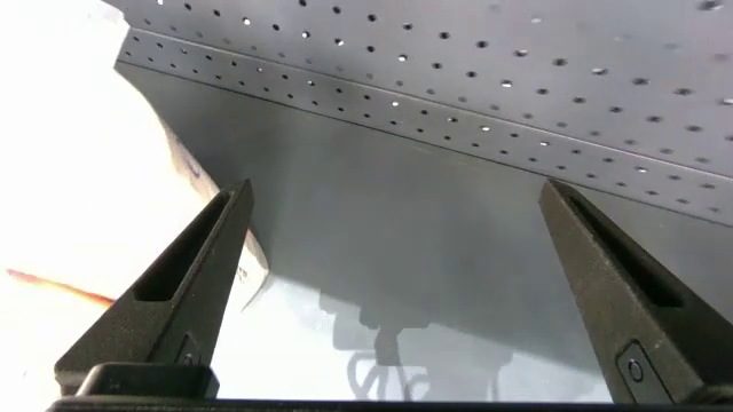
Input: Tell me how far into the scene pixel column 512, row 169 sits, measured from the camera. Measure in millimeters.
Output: Approximately 330 mm.
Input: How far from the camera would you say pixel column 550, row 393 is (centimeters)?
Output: Pixel column 550, row 393 sits about 24.8 cm away.
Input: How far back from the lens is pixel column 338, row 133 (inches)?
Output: Estimated at 13.7 in.
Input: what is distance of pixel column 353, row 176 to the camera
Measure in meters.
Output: It's about 0.326 m away.
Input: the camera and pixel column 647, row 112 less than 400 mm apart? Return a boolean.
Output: true
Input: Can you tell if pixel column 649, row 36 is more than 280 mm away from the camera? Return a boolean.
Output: false
